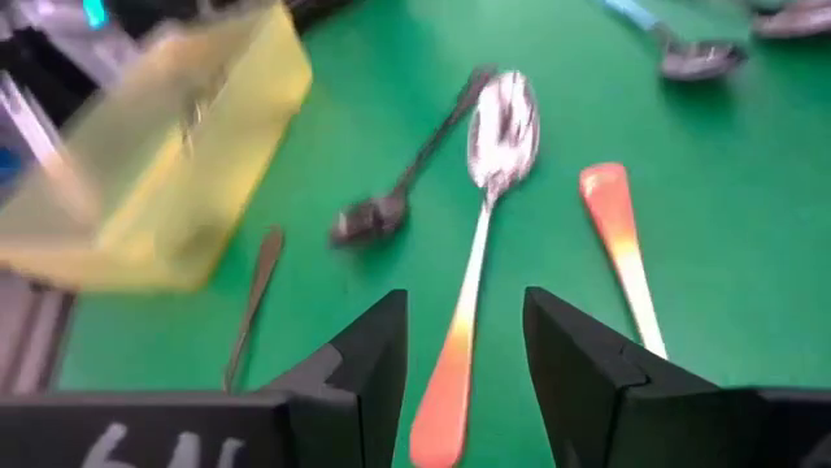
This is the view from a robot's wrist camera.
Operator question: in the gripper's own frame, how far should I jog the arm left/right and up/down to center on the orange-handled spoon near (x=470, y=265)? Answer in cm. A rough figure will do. Right by 1 cm and down by 3 cm.
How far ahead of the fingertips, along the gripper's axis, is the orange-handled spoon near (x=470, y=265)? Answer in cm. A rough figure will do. 9 cm.
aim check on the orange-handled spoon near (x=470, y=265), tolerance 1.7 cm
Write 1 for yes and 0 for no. 0
